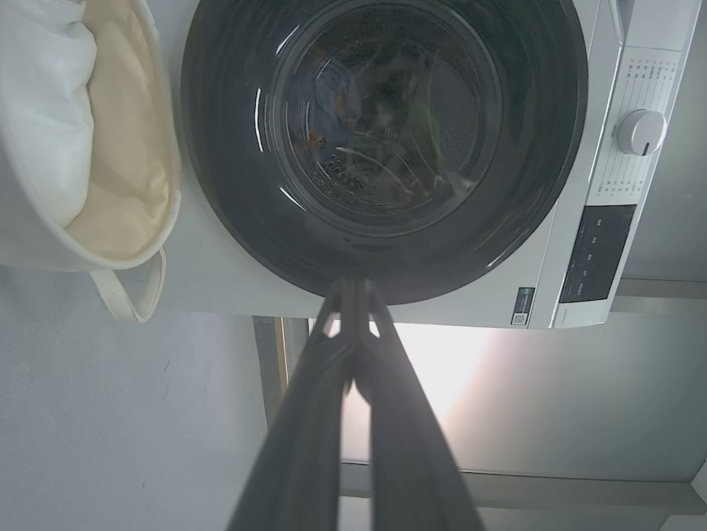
the control knob at (x=641, y=133) grip opening (centimetres): 5.7
